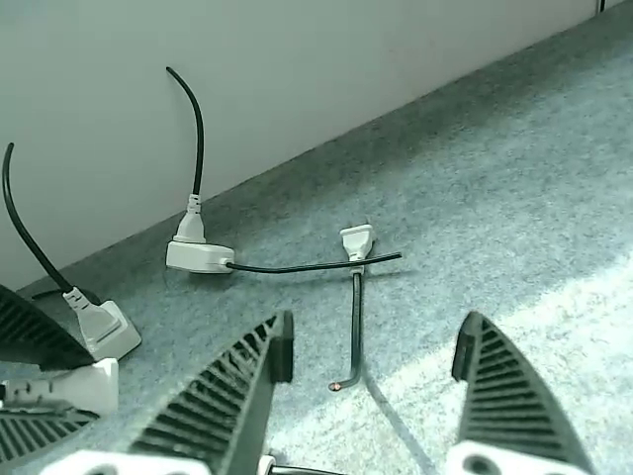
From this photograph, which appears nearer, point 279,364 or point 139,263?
point 279,364

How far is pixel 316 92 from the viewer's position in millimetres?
425

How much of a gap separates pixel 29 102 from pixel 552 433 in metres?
0.425

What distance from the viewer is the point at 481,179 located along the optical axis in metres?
0.320

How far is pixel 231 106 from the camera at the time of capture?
0.410 metres

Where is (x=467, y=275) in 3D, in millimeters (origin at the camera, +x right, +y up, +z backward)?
(81, -22, -258)

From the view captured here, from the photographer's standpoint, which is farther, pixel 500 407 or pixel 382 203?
pixel 382 203

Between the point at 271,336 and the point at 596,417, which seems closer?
the point at 271,336

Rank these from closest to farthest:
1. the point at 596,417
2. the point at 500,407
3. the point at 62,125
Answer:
1. the point at 500,407
2. the point at 596,417
3. the point at 62,125

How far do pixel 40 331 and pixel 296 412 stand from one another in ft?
0.410

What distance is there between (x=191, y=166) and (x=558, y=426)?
0.400 m

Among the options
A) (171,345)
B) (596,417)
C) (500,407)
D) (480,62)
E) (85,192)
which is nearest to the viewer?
(500,407)

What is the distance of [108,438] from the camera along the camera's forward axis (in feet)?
0.855

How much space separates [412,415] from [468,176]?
0.187 meters

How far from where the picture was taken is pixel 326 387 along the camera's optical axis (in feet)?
0.767

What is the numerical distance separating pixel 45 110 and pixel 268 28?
0.197 m

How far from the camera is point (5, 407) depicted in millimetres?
143

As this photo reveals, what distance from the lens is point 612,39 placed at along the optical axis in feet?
1.342

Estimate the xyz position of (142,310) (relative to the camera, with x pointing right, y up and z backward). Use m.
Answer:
(-0.143, -0.056, -0.346)

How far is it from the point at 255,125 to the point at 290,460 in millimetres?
306

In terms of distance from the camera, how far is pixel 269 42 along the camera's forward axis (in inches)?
15.34

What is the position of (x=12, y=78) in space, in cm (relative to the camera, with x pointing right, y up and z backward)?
(-24.9, 12.6, -35.0)

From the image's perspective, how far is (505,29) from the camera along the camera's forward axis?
0.443m
